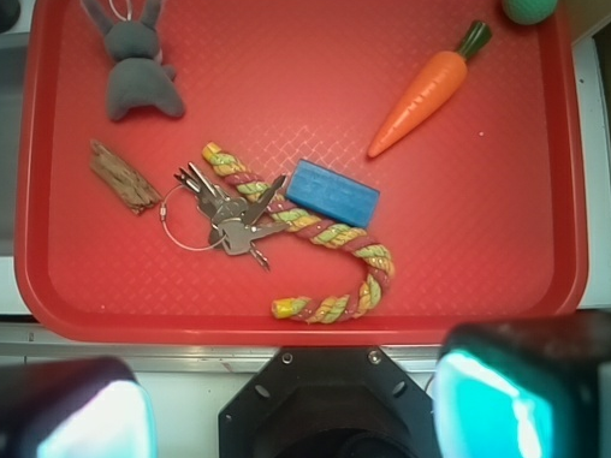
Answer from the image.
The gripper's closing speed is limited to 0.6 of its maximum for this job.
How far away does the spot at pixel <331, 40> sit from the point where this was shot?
308 millimeters
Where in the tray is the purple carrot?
The carrot is orange, and it lies toward the upper right.
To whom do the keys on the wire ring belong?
The photo does not show who owns the keys.
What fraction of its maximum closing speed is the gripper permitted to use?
0.6 of its maximum.
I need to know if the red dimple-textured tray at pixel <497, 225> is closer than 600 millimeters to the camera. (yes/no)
yes
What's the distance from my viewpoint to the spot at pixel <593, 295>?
295 millimeters
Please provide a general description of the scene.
A red tray holds a bunch of keys, a twisted multicoloured rope-like item, a blue block, a carrot, a grey rabbit-shaped soft toy, a brown piece that resembles wood or bark, and a green ball. Parts of a dark gripper are visible along the bottom edge of the view.
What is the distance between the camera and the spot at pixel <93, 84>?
297 millimeters
